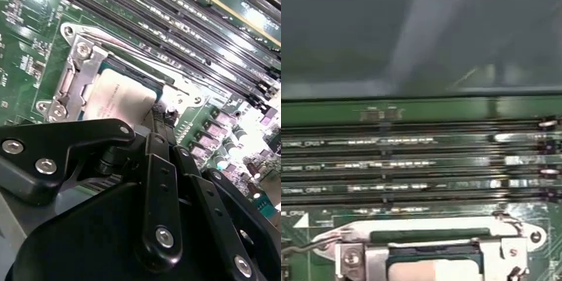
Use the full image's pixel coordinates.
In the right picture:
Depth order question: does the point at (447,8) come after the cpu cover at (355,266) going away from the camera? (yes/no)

No.

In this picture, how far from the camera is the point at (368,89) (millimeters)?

162 millimeters.

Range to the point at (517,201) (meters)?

0.181 meters.

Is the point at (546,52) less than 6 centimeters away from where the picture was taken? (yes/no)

No.

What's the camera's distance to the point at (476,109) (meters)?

0.179 meters.

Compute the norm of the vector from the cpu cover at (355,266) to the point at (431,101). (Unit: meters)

0.078 meters.

